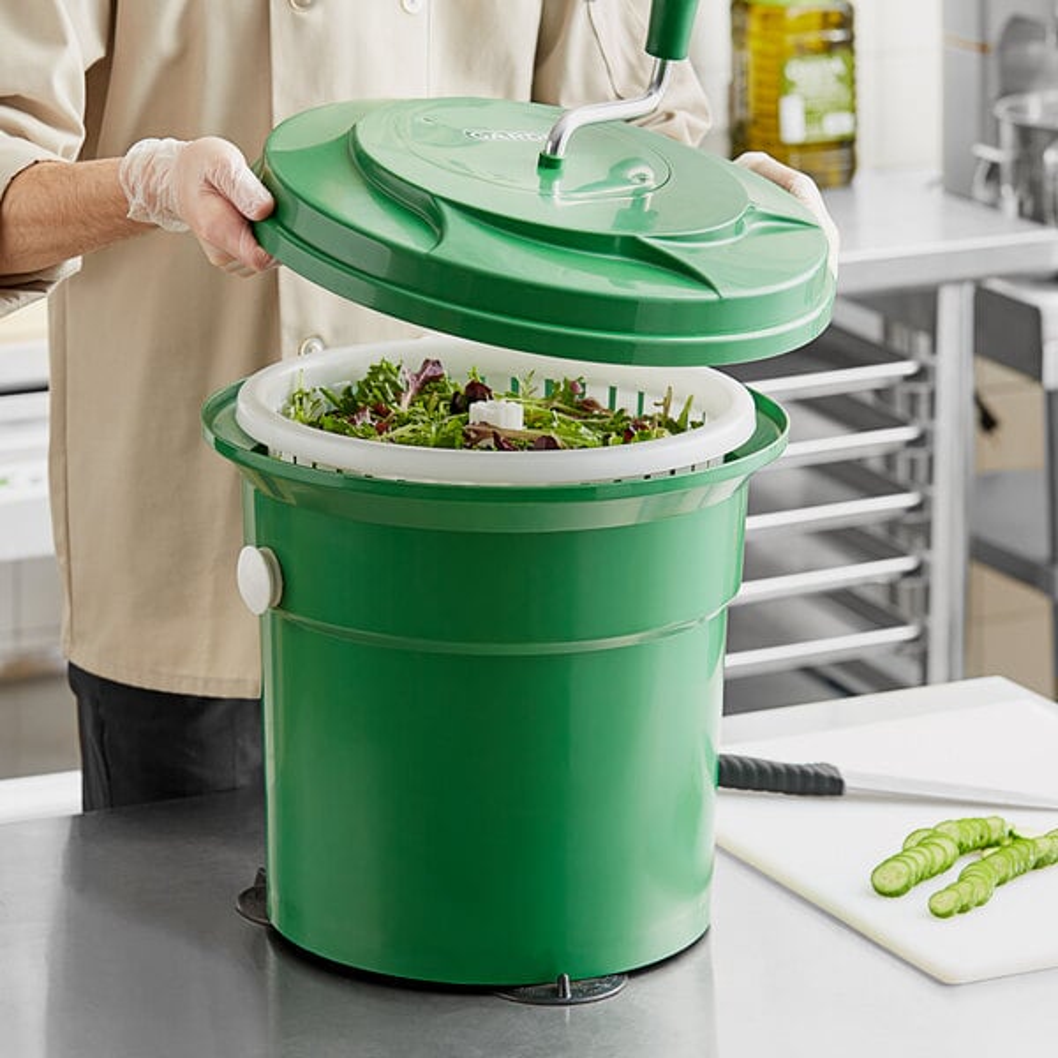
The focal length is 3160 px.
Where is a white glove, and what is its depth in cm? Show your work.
Pixel: (200, 196)
Opposite edges: (131, 147), (274, 260)
Size in pixels = sqrt((274 - 131)^2 + (260 - 147)^2) = 182 px
Physical size: about 13.4 cm
Distance from the camera = focal length * physical size / size in pixels = 3160 * 13.4 / 182 = 232.7 cm
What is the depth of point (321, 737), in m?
2.273
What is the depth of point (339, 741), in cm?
226.1
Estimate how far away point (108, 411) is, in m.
2.926
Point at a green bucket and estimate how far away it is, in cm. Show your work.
Pixel: (494, 713)
Opposite edges: (484, 983), (499, 491)
Size in pixels = sqrt((499 - 484)^2 + (983 - 491)^2) = 492 px
Physical size: about 34.9 cm
Distance from the camera = focal length * physical size / size in pixels = 3160 * 34.9 / 492 = 224.2 cm
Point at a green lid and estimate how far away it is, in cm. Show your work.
Pixel: (542, 231)
Opposite edges: (261, 173), (833, 290)
Size in pixels = sqrt((833 - 261)^2 + (290 - 173)^2) = 584 px
Physical size: about 40.1 cm
Distance from the camera = focal length * physical size / size in pixels = 3160 * 40.1 / 584 = 217.0 cm
